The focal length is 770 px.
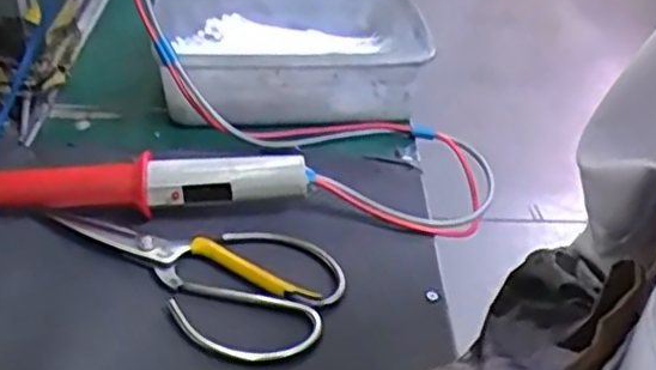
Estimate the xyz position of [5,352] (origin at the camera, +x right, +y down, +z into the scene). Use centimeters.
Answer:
(-17.7, 9.2, 42.3)

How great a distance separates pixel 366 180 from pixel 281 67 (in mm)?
107

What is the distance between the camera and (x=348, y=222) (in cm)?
51.5

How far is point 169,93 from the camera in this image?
0.597 metres

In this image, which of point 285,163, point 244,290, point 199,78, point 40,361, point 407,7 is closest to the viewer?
point 40,361

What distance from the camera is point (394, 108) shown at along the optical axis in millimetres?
624

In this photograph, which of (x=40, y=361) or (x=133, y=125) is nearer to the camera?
(x=40, y=361)

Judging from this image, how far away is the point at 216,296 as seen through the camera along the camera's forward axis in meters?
0.463

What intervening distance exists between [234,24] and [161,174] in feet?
0.800

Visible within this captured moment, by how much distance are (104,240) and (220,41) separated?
25.6cm

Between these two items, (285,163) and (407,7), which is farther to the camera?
(407,7)

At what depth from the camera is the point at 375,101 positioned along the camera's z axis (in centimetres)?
61.4

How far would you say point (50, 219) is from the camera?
506 millimetres

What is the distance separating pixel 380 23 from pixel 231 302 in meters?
0.369

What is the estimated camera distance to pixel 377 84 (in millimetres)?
602

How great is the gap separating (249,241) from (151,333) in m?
0.092

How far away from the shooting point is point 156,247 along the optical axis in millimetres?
484

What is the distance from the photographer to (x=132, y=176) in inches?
19.67

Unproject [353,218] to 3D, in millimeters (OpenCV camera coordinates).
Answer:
(17, 22, 517)

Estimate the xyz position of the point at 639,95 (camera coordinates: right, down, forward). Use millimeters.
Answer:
(104, -30, 257)

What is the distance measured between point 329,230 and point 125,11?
461mm

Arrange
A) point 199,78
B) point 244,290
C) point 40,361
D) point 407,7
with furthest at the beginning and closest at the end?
point 407,7 > point 199,78 > point 244,290 > point 40,361

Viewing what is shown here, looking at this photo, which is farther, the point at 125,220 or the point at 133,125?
the point at 133,125
